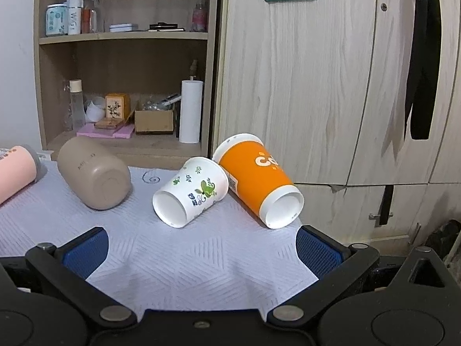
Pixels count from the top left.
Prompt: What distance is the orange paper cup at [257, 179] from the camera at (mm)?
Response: The orange paper cup at [257, 179] appears at a camera distance of 364 mm.

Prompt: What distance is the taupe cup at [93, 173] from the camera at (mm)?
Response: The taupe cup at [93, 173] appears at a camera distance of 336 mm.

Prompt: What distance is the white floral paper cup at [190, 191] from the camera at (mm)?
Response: The white floral paper cup at [190, 191] appears at a camera distance of 336 mm.

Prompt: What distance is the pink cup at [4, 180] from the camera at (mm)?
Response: The pink cup at [4, 180] appears at a camera distance of 337 mm.

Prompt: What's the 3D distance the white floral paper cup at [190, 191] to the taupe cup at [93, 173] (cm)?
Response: The Euclidean distance from the white floral paper cup at [190, 191] to the taupe cup at [93, 173] measures 12.1 cm.

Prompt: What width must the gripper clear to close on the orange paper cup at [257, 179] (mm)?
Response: Width-wise, the orange paper cup at [257, 179] comes in at 70 mm.

